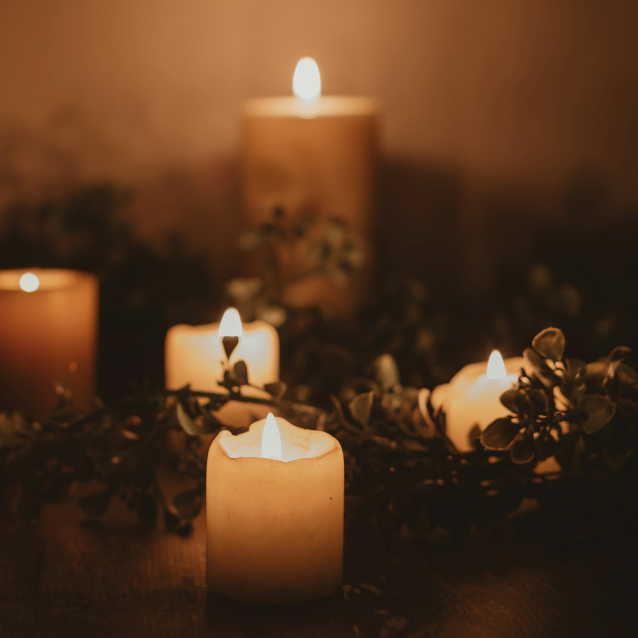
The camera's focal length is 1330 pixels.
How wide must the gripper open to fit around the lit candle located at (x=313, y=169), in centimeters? Something like 7cm.
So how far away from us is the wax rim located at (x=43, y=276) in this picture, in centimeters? 72cm, roughly.
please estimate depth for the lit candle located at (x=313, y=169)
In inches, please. 28in from the camera.
